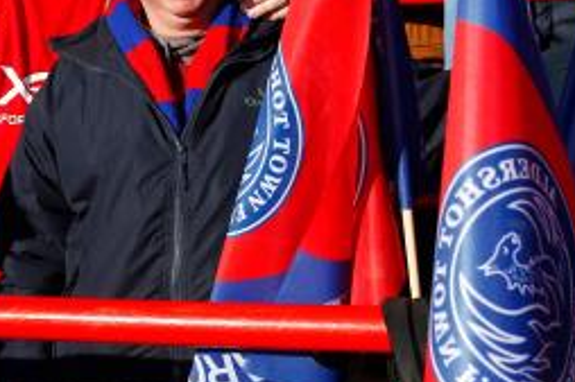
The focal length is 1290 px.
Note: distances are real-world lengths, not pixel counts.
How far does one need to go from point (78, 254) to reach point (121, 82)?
0.30 metres

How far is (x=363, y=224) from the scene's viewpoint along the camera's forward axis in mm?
1866

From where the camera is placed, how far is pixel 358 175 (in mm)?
1838

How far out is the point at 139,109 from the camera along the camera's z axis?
2.13 m

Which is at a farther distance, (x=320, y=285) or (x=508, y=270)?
(x=320, y=285)

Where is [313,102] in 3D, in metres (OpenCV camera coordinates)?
(0.04, -0.13, 1.83)

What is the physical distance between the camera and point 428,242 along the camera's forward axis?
220 centimetres

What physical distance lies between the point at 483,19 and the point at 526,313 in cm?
35

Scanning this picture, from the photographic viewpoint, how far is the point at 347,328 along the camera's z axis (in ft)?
5.18

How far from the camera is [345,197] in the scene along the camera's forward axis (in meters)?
1.83

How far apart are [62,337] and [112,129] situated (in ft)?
1.72

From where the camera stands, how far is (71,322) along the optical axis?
170 centimetres

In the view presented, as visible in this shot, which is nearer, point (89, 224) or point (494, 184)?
point (494, 184)

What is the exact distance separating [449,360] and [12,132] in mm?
1422

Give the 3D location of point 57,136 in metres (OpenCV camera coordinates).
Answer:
(-0.39, -0.09, 2.22)

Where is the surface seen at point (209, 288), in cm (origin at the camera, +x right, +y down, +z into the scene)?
(-12, 15, 207)

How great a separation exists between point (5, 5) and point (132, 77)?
2.10ft

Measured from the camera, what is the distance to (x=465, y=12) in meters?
1.50

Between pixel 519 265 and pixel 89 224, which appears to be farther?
pixel 89 224

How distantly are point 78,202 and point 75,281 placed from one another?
0.44 feet

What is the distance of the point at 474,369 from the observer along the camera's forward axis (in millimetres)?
1406
